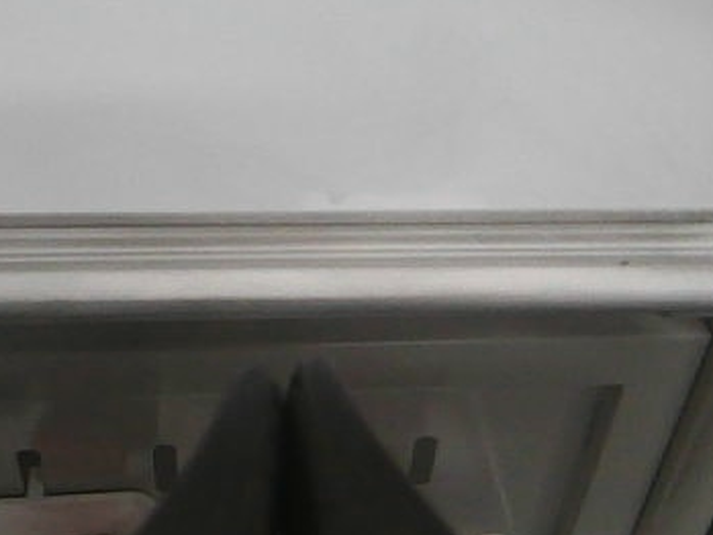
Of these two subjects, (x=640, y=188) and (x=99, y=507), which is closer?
(x=640, y=188)

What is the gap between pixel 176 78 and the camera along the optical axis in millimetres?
196

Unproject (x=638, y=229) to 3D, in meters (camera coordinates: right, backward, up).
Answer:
(0.056, -0.205, 0.008)

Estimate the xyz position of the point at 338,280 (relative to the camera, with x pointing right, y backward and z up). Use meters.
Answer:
(-0.004, -0.198, -0.003)

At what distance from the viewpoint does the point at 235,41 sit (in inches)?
7.77

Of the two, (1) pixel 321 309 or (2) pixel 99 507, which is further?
(2) pixel 99 507

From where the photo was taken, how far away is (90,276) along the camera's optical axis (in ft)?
0.632

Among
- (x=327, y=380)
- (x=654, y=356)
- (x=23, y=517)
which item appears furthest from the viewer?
(x=23, y=517)

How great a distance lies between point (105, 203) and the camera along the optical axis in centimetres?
19.5

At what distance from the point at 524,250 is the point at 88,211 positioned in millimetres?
86

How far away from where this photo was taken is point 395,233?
0.201m

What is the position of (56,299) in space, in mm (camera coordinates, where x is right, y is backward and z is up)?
(-58, -191, -6)

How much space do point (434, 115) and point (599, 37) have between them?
0.038m

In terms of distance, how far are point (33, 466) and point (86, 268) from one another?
15.0 centimetres

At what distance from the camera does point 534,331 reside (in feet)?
0.864

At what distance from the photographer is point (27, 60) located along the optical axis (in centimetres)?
19.2

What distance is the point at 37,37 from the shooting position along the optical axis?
0.631ft

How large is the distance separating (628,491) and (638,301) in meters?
0.138

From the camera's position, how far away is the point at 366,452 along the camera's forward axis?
3.68 inches

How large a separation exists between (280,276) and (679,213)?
8.1cm

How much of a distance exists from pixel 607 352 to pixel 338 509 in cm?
20.1

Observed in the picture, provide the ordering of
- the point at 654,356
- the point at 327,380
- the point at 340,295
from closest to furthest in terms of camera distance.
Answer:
the point at 327,380 → the point at 340,295 → the point at 654,356

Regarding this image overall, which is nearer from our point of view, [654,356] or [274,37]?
[274,37]
